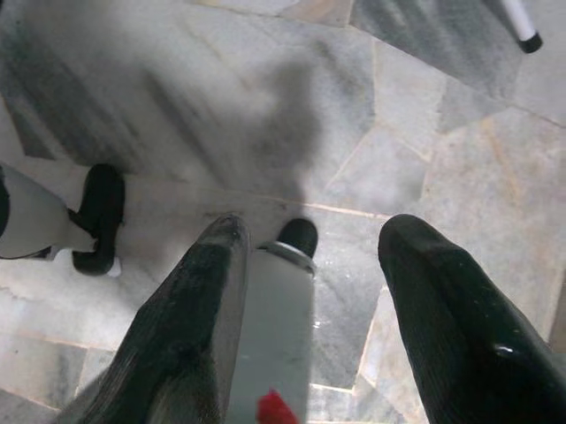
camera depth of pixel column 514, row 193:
644 mm
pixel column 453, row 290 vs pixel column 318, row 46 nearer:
pixel column 453, row 290
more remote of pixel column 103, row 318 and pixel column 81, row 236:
pixel column 103, row 318
